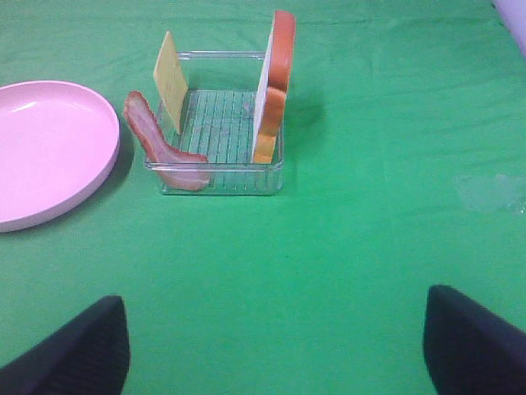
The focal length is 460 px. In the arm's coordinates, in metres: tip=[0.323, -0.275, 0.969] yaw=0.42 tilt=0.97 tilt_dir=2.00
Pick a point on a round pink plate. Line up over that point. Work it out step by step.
Round pink plate: at (33, 151)
Spot straight below the gripper: below the image
Error right in the image ≈ -0.245 m
Error up in the image ≈ 0.279 m
Image right, in the arm's axes = (cos(yaw), sin(yaw)) = (cos(0.42), sin(0.42)) = (0.913, 0.408)
Image up, in the arm's axes = (-sin(yaw), cos(yaw)) = (-0.408, 0.913)
Move = error right * image right + error up * image up = -0.245 * (0.913, 0.408) + 0.279 * (-0.408, 0.913) = (-0.338, 0.155) m
Target = tip + move = (0.323, -0.275) + (-0.338, 0.155) = (-0.015, -0.120) m
Length of the move = sqrt((-0.338)^2 + 0.155^2) = 0.372 m
Lined up to begin with (within 0.02 m)? 0.372 >= 0.02, so no
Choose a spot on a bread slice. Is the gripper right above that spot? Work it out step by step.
Bread slice: at (276, 83)
Spot straight below the gripper: below the image
Error right in the image ≈ 0.009 m
Error up in the image ≈ 0.278 m
Image right, in the arm's axes = (cos(yaw), sin(yaw)) = (cos(0.42), sin(0.42)) = (0.913, 0.408)
Image up, in the arm's axes = (-sin(yaw), cos(yaw)) = (-0.408, 0.913)
Move = error right * image right + error up * image up = 0.009 * (0.913, 0.408) + 0.278 * (-0.408, 0.913) = (-0.105, 0.257) m
Target = tip + move = (0.323, -0.275) + (-0.105, 0.257) = (0.218, -0.018) m
Length of the move = sqrt((-0.105)^2 + 0.257^2) = 0.278 m
Lined up (within 0.02 m)? 0.278 >= 0.02, so no
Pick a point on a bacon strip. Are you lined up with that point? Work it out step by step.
Bacon strip: at (156, 137)
Spot straight below the gripper: below the image
Error right in the image ≈ -0.107 m
Error up in the image ≈ 0.263 m
Image right, in the arm's axes = (cos(yaw), sin(yaw)) = (cos(0.42), sin(0.42)) = (0.913, 0.408)
Image up, in the arm's axes = (-sin(yaw), cos(yaw)) = (-0.408, 0.913)
Move = error right * image right + error up * image up = -0.107 * (0.913, 0.408) + 0.263 * (-0.408, 0.913) = (-0.205, 0.196) m
Target = tip + move = (0.323, -0.275) + (-0.205, 0.196) = (0.118, -0.079) m
Length of the move = sqrt((-0.205)^2 + 0.196^2) = 0.284 m
Lined up (within 0.02 m)? 0.284 >= 0.02, so no
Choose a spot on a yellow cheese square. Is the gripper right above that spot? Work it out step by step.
Yellow cheese square: at (171, 81)
Spot straight below the gripper: below the image
Error right in the image ≈ -0.106 m
Error up in the image ≈ 0.362 m
Image right, in the arm's axes = (cos(yaw), sin(yaw)) = (cos(0.42), sin(0.42)) = (0.913, 0.408)
Image up, in the arm's axes = (-sin(yaw), cos(yaw)) = (-0.408, 0.913)
Move = error right * image right + error up * image up = -0.106 * (0.913, 0.408) + 0.362 * (-0.408, 0.913) = (-0.244, 0.287) m
Target = tip + move = (0.323, -0.275) + (-0.244, 0.287) = (0.079, 0.012) m
Length of the move = sqrt((-0.244)^2 + 0.287^2) = 0.377 m
Lined up (within 0.02 m)? 0.377 >= 0.02, so no
